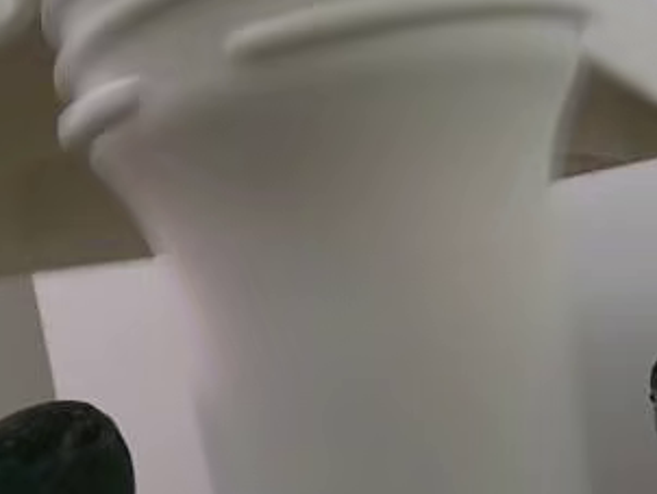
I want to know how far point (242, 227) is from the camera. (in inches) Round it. 3 inches
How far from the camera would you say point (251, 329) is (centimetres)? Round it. 7 centimetres
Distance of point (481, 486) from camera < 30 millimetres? no
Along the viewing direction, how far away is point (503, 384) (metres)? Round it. 0.08 metres
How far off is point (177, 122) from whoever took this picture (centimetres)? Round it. 7 centimetres
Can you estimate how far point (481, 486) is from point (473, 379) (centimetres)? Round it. 1 centimetre
